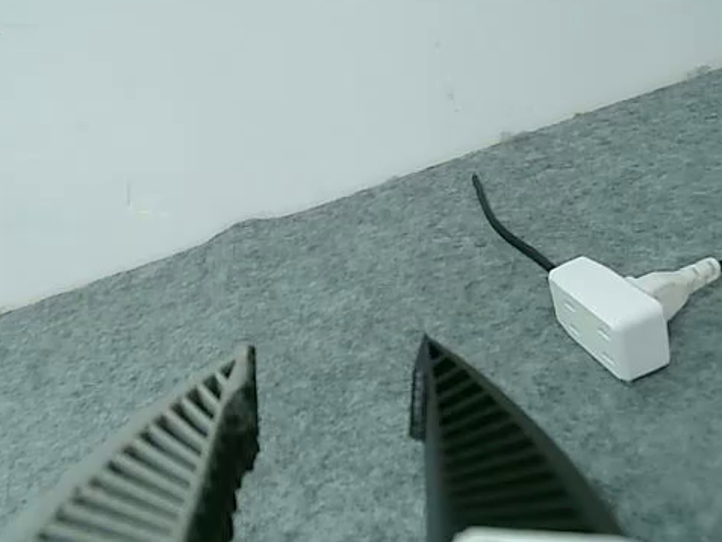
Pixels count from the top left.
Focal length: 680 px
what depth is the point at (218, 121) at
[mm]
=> 424mm
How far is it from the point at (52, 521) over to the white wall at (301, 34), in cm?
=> 36.1cm
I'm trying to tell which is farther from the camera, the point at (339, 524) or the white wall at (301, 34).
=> The white wall at (301, 34)
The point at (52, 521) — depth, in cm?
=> 8.3cm
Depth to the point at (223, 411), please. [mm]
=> 105mm
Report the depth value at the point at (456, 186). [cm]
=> 42.2cm
